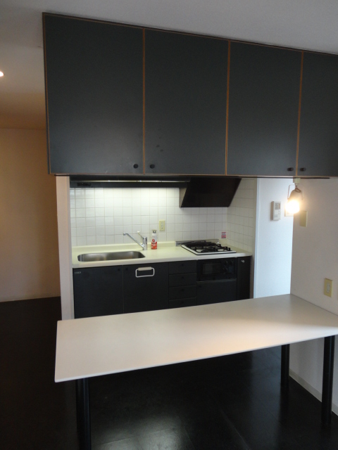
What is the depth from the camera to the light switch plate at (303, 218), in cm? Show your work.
Edge pixels: (303, 210), (303, 226)
Actual size parallel to the image plane ≈ 12.7 cm
Size in the image = 226 − 210 = 16 px
Focal length ≈ 320 px
Distance = focal length × actual size / size in the image = 320 × 12.7 / 16 = 254.0 cm
